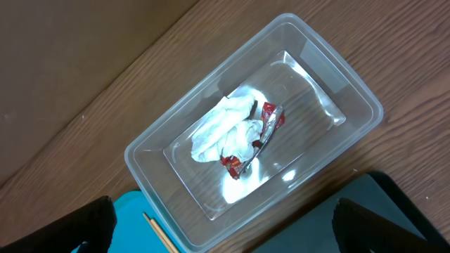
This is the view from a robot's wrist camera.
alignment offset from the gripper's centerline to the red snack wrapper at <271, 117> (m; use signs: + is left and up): -0.075, -0.070
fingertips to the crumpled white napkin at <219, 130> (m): 0.281
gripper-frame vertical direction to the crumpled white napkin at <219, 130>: down
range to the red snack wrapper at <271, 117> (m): 0.368
